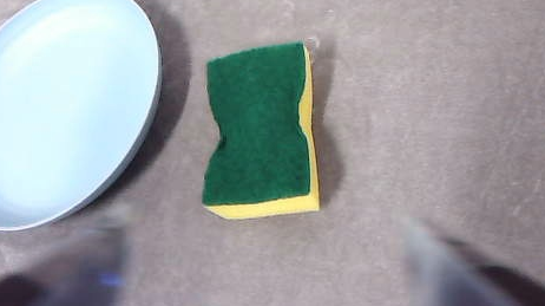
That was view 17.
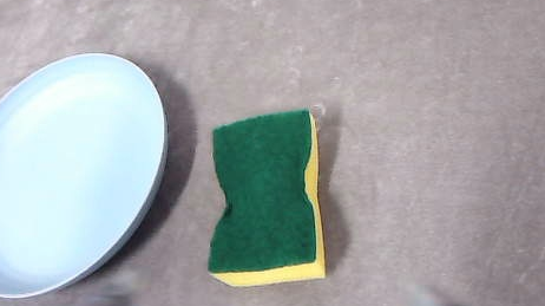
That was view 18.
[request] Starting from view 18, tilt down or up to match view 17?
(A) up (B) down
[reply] (B) down
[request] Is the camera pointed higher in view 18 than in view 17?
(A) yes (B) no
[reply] (A) yes
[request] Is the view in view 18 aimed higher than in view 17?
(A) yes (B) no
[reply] (A) yes
